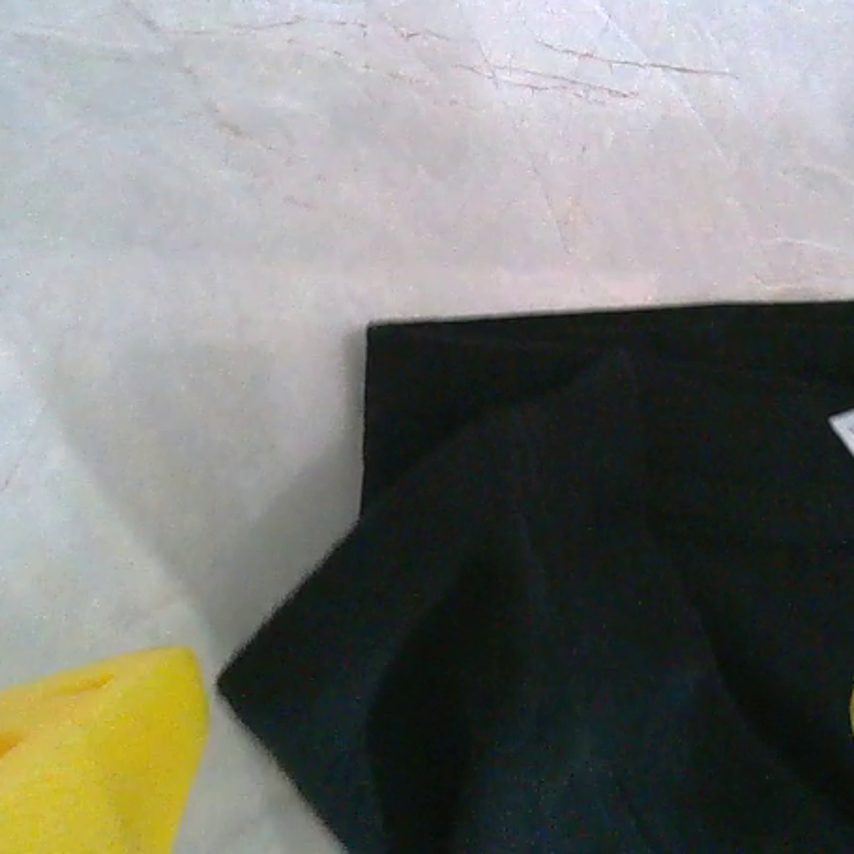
Question: Estimate how far from the lens the black cloth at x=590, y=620 is. Answer in inches. Just the number.
Answer: 4.3

Question: What lateral offset separates the black cloth from the gripper's fingertips? Answer in inches. Just the number. Positive means right.
Answer: 0.4

